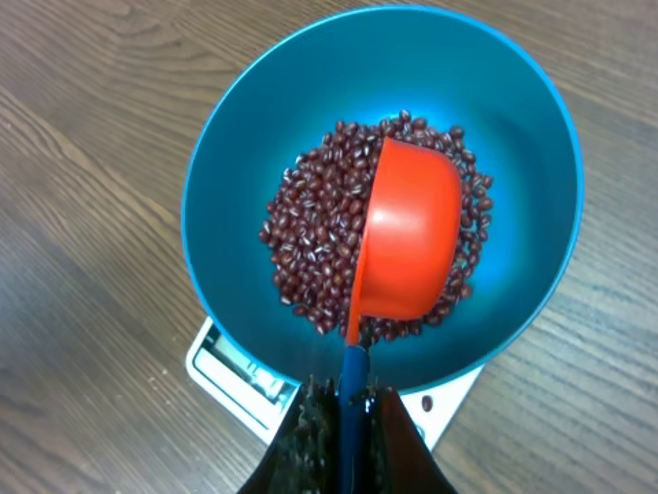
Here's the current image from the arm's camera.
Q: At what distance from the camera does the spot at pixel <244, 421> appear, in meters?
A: Estimated at 0.267 m.
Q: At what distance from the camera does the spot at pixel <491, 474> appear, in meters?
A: Estimated at 0.232 m.
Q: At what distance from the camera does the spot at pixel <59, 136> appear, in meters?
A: Estimated at 0.387 m.
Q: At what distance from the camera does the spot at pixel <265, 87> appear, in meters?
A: Estimated at 0.220 m.
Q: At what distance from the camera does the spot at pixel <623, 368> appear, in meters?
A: Estimated at 0.223 m.
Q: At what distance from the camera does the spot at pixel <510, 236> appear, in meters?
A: Estimated at 0.211 m.
